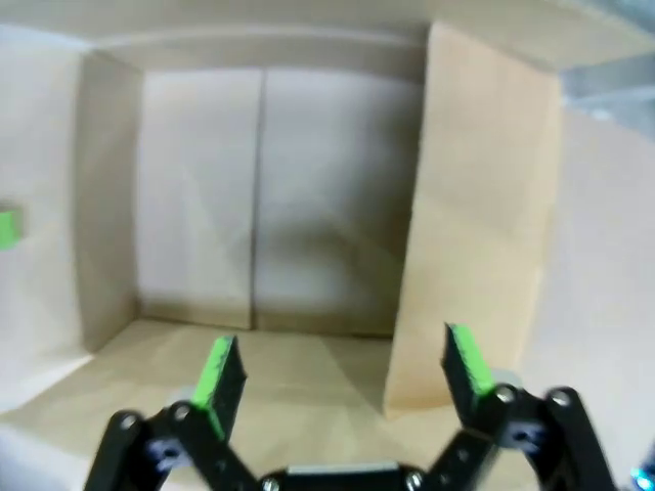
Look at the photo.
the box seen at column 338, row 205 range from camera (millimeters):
340
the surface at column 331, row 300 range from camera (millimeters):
357
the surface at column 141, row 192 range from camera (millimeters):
338
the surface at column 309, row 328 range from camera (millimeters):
361
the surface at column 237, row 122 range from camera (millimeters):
318
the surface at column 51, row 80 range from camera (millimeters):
188
